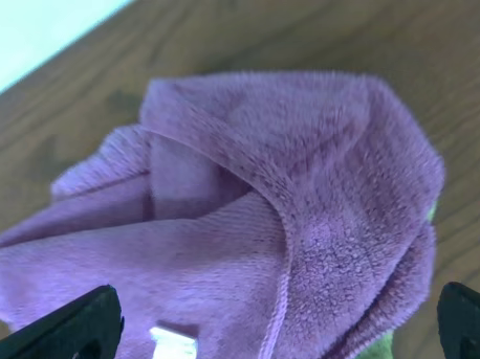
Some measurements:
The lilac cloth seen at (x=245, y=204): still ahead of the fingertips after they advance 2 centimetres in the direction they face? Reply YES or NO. YES
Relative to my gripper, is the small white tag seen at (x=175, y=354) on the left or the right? left
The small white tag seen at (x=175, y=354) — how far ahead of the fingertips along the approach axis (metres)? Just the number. 0.042
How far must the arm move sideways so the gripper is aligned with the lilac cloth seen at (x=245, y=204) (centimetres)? 1.2 left
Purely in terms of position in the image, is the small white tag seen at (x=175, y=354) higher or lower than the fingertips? lower
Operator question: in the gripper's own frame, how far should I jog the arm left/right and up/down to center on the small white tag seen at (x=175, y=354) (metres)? 0.047 left, 0.070 down
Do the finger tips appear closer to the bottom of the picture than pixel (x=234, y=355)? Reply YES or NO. NO
